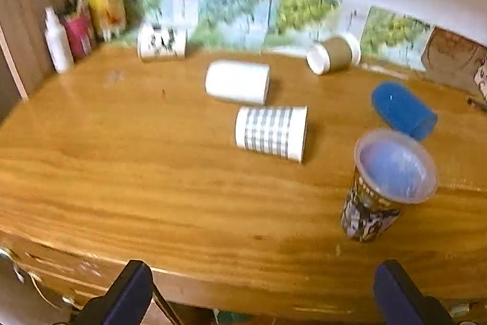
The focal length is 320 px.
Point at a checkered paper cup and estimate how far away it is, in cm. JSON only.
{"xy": [271, 132], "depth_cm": 37.6}
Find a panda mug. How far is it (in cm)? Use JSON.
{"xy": [161, 42], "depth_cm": 50.7}
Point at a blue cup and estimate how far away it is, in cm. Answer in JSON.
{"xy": [402, 111], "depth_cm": 43.6}
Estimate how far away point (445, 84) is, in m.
0.596
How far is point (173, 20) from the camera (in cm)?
63.6
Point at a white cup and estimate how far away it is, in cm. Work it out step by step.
Position in the image: (236, 81)
Edge pixels: (205, 78), (269, 85)
Size in pixels = √((269 - 205)² + (85 - 78)²) = 64 px
True size ≈ 9.4 cm
Distance = focal length · true size / size in pixels = 320 · 9.4 / 64 = 47.0 cm
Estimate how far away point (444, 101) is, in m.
0.555
